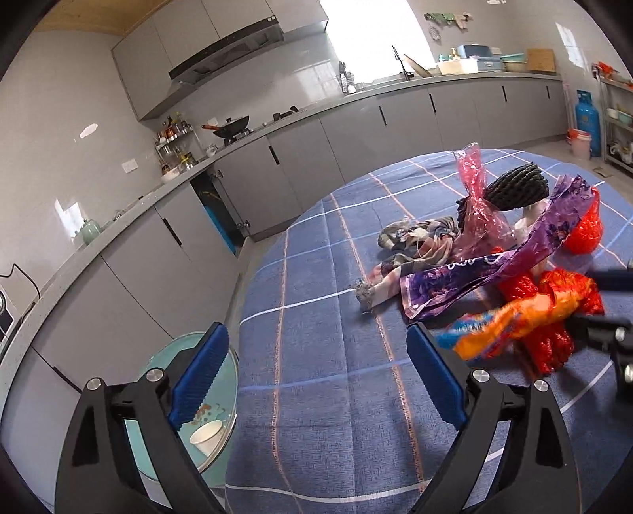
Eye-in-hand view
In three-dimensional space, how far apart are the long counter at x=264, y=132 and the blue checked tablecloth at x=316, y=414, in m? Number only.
1.71
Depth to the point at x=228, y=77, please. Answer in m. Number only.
1.65
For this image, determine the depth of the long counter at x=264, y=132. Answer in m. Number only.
1.49
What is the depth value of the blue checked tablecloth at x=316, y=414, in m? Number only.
0.14
